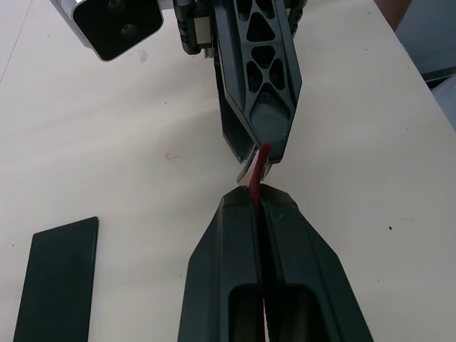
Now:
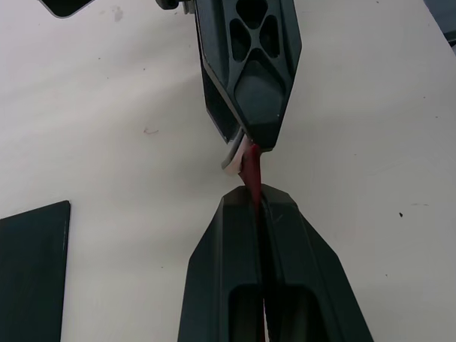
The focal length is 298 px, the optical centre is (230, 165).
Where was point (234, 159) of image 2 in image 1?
[248, 175]
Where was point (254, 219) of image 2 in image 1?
on the gripper
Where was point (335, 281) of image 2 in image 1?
on the gripper
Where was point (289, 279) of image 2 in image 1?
on the gripper
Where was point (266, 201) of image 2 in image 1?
on the gripper
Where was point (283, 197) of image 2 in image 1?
on the gripper
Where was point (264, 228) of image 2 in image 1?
on the gripper
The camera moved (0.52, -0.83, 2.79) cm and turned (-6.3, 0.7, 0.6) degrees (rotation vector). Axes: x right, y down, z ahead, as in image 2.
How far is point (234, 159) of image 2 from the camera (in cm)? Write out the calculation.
Match in image 1: (248, 175)
Lens distortion: small
With the camera's turn undone = (248, 175) rotated by (6.3, -0.7, -0.6) degrees = (244, 142)
Shift in y = 142 - 159 = -17 px
Pixels from centre = 142 - 165 = -23 px
Depth = (focal length * move down - pixels from centre * move ahead) / shift = (298 * (-0.83) - (-23) * 2.79) / (-17) = (-247.34 - (-64.17)) / (-17) = -183.17 / (-17) = 10.8 cm
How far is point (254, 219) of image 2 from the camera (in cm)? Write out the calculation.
Match in image 1: it moves with the camera, so can't triangulate
Estimated depth ≈ 7.1 cm
